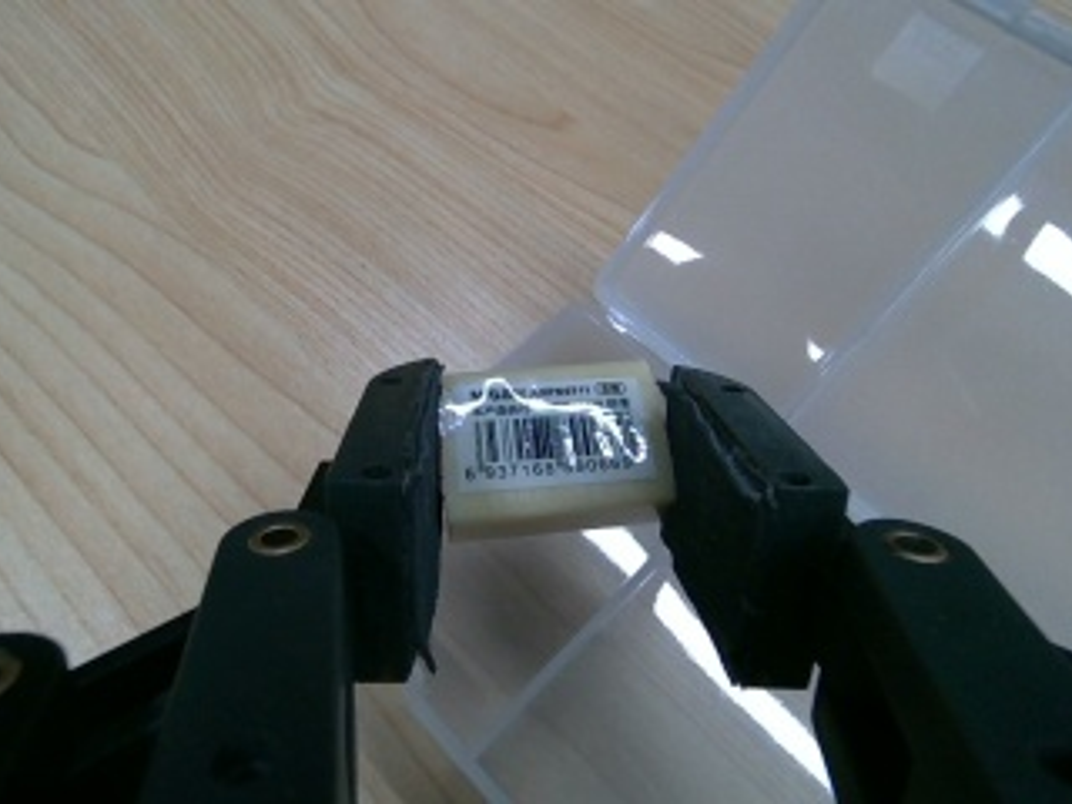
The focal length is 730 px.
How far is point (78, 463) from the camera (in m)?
0.136
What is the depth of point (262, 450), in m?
0.140
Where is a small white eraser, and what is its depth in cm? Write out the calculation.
Location: (557, 457)
Edges: (550, 366), (561, 530)
Apparent span = √((561 − 550)² + (530 − 366)²) = 164 px
Real span ≈ 2.3 cm
Distance from the camera = focal length × real span / apparent span = 730 × 2.3 / 164 = 10.2 cm
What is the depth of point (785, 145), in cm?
12.7
